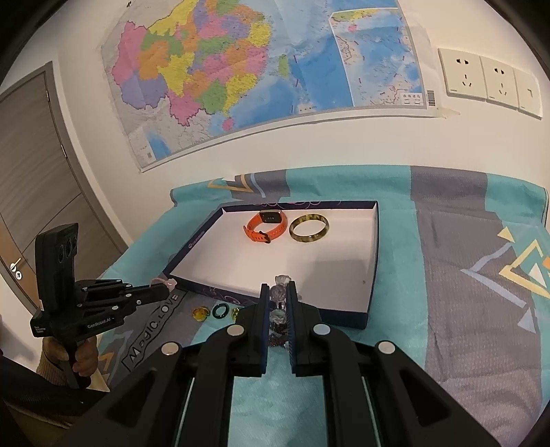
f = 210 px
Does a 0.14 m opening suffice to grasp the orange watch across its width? Yes.
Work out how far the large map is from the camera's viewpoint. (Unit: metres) About 0.353 m.
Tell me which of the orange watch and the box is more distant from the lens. The orange watch.
